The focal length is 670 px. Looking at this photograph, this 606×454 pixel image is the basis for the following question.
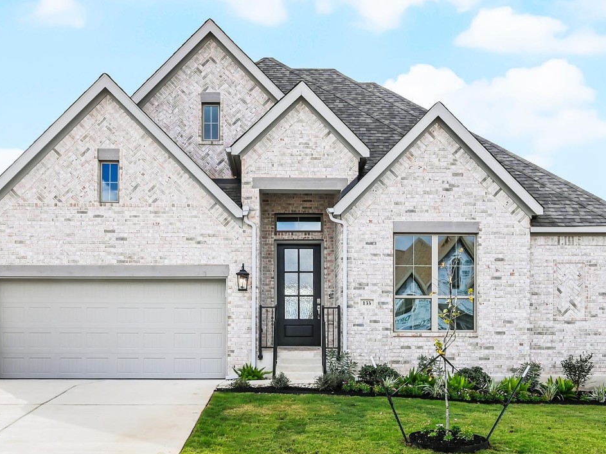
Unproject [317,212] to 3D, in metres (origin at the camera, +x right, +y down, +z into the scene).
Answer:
(0.32, -0.32, 14.89)

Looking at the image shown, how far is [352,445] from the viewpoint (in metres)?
7.99

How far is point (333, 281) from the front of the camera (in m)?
14.4

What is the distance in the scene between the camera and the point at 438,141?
44.5 ft

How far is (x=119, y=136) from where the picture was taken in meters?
13.5

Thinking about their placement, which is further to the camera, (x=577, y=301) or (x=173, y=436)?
(x=577, y=301)

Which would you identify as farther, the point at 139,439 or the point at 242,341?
the point at 242,341

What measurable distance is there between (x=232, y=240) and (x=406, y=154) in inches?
155

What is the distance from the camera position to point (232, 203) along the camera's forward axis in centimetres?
1340

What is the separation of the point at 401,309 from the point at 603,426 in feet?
14.9

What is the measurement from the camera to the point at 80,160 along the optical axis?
13492 mm

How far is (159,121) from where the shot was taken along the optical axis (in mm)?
16076

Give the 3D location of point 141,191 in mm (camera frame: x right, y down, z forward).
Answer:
(-3260, -728, 13466)

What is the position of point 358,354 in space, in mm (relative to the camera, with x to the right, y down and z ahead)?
(1090, 2519, 13127)

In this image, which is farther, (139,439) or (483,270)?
(483,270)

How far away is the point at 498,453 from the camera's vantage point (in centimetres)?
779

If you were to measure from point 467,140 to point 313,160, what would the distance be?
3.13 metres

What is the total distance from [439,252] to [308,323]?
339cm

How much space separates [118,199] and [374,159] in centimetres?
551

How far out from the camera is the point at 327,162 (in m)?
13.6

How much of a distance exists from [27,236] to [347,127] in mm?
6836
